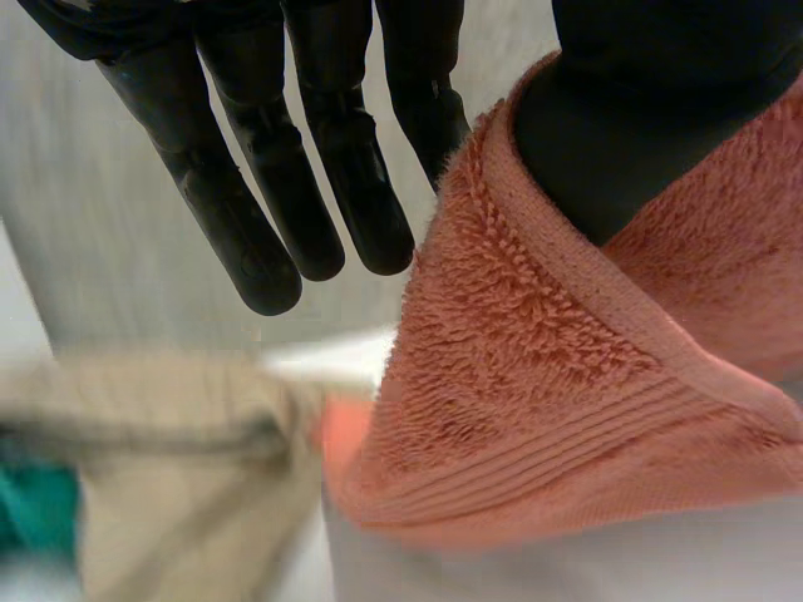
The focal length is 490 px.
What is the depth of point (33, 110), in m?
0.58
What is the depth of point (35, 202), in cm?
60.4
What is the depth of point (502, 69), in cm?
66.4
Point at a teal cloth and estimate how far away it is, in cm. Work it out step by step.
Pixel: (38, 494)
Endpoints: (39, 465), (39, 551)
Size in pixels = 551 - 465 = 86 px
Real size ≈ 4.8 cm
Depth = focal length × real size / size in pixels = 490 × 4.8 / 86 = 27.3 cm
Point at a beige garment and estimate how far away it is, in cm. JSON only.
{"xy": [188, 448], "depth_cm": 33.4}
